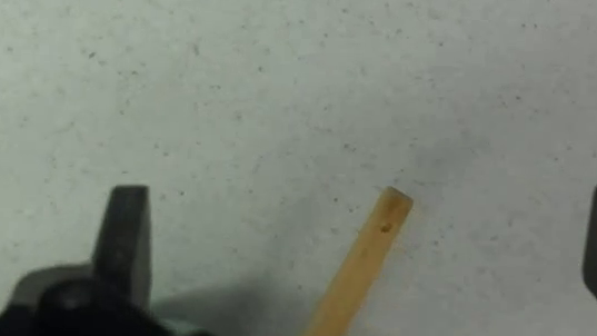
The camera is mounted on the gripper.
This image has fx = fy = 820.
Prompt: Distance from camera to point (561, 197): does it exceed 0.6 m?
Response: No.

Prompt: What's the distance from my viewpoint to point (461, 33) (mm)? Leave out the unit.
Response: 418

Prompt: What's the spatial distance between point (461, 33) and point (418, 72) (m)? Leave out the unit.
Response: 0.029

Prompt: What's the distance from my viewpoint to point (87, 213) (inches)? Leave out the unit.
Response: 16.0

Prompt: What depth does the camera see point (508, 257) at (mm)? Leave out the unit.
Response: 481

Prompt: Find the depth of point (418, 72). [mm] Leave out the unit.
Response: 421

